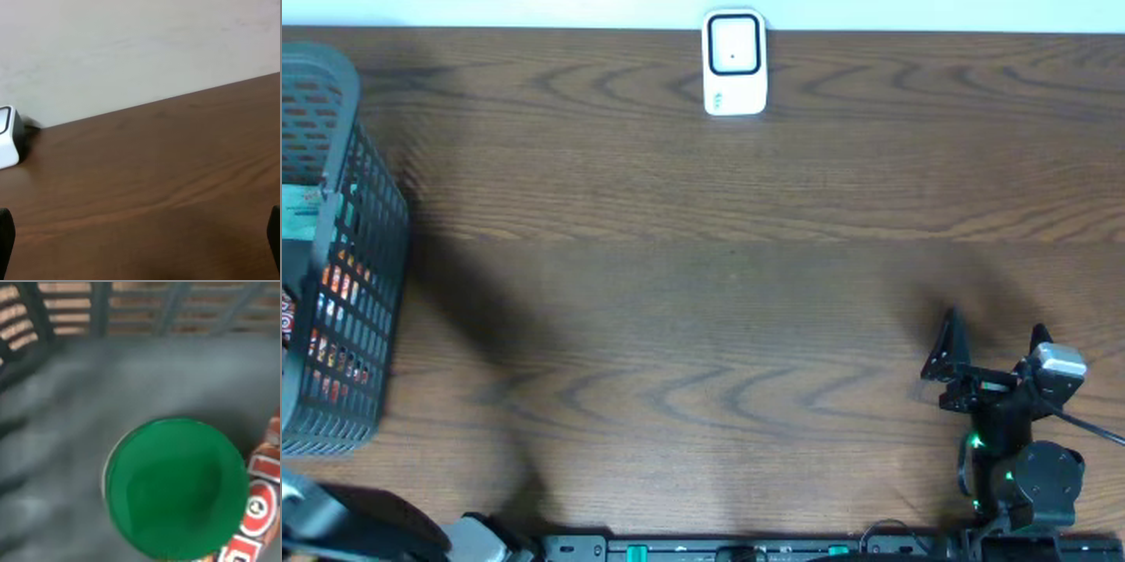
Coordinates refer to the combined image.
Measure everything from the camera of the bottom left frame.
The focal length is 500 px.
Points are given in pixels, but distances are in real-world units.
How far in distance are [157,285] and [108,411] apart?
0.363ft

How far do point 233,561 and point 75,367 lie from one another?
0.483 ft

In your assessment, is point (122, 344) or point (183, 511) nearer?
point (183, 511)

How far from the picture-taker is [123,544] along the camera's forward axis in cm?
30.8

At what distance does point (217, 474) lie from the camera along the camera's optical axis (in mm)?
226

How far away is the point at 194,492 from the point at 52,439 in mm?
114

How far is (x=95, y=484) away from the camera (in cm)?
30.7

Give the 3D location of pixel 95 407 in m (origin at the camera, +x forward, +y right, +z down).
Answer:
(0.308, -0.028, -0.009)

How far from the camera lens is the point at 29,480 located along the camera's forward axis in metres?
0.302

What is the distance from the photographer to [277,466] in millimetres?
293

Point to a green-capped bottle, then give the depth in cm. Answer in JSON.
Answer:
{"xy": [177, 486], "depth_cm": 22.3}

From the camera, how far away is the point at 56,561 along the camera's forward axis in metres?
0.303

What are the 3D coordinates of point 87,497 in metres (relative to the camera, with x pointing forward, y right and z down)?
(0.306, -0.033, 0.046)

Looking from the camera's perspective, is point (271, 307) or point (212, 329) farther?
point (212, 329)

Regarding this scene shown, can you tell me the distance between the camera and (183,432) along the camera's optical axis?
0.735 ft

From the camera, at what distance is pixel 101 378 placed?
30.8cm

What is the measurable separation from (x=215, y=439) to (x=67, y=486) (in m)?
0.115

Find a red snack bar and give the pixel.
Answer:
(241, 543)
